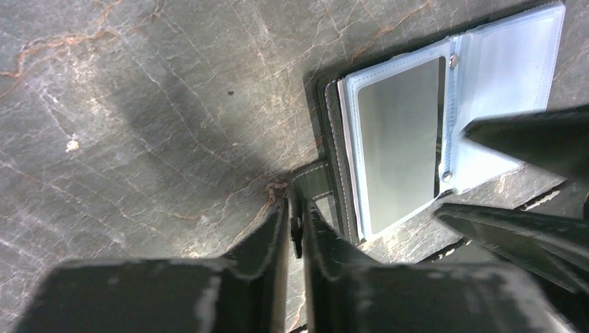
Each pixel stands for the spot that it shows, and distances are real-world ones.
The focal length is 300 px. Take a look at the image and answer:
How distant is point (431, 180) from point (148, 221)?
0.152 meters

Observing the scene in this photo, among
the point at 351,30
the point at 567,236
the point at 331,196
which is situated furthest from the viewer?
the point at 331,196

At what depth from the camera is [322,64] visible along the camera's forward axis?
13.0 cm

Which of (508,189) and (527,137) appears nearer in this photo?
(527,137)

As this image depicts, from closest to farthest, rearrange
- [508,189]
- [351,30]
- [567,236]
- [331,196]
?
1. [567,236]
2. [351,30]
3. [331,196]
4. [508,189]

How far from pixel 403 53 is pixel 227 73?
0.263ft

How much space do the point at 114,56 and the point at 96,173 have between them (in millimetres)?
44

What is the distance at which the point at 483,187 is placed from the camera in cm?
21.9

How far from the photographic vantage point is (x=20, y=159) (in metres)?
0.101

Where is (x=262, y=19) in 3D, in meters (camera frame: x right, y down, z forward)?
(-0.014, -0.056, 0.113)

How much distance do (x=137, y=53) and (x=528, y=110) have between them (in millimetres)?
209

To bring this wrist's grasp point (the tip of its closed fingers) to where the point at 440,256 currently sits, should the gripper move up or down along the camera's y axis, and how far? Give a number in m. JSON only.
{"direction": "down", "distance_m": 0.051}

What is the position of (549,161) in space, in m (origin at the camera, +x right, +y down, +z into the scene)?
(0.118, -0.003, 0.141)

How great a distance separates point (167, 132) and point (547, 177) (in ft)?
0.962

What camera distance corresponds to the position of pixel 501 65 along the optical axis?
15.9 cm

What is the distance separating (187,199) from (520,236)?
13.5 cm

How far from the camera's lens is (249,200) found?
14.4cm

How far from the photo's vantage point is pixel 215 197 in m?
0.136

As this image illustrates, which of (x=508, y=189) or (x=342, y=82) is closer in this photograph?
(x=342, y=82)

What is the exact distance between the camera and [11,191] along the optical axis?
10.4 cm

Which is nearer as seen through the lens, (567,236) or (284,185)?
(567,236)

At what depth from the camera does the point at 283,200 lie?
5.89 inches

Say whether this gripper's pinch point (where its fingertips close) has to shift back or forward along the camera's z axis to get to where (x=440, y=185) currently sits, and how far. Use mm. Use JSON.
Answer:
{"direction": "forward", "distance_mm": 33}

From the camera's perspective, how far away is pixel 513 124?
0.136m

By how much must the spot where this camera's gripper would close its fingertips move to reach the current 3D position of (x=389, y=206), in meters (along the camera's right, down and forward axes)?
(0.053, 0.003, 0.020)

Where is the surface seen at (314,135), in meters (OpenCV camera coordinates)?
(0.007, -0.015, 0.143)

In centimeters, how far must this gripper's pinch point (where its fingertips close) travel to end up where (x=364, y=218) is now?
4.2
